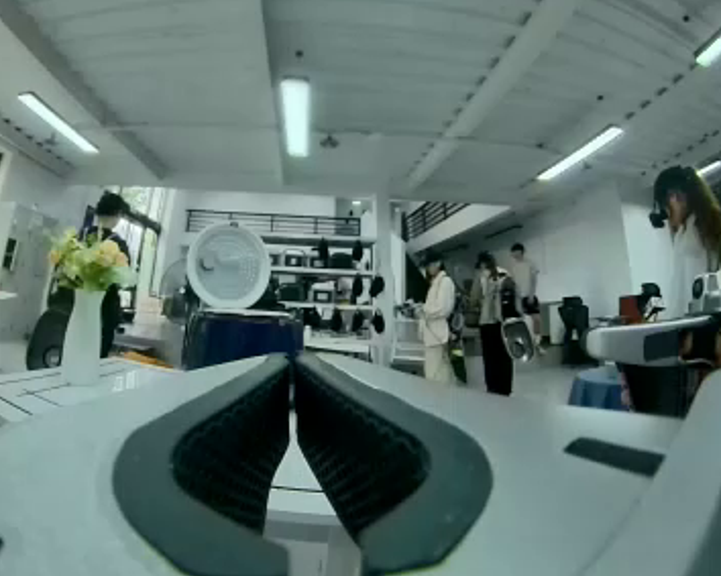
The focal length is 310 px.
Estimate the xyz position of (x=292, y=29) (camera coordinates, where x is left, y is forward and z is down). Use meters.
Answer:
(0.395, 1.610, -1.777)

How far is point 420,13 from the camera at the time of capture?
5.155 ft

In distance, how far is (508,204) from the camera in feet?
16.337

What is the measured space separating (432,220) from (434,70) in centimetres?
422.0

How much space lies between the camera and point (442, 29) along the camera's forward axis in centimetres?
172.7

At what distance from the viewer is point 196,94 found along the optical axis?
2189 mm

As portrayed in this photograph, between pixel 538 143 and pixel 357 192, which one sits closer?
pixel 538 143

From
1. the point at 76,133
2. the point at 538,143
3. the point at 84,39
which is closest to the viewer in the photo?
the point at 84,39

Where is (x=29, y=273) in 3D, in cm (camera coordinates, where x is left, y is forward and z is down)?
(423.5, 266.0, 13.2)

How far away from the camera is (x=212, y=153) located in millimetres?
3366

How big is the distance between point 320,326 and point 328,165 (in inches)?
84.02

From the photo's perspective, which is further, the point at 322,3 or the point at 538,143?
the point at 538,143

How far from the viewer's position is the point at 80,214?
151.63 inches

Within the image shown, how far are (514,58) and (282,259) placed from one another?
10.507 ft

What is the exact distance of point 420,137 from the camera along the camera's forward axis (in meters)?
3.222

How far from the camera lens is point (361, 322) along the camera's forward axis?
3.813 meters

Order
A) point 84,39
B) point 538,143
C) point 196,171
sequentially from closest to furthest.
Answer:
point 84,39 → point 538,143 → point 196,171

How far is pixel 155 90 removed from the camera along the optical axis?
6.631 ft

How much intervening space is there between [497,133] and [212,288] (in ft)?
11.680

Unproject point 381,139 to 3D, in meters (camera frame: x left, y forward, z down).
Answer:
(-0.303, 3.308, -1.677)

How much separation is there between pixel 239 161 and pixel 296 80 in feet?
7.470

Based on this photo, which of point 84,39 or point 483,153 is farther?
point 483,153

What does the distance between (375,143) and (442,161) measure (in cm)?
94.5
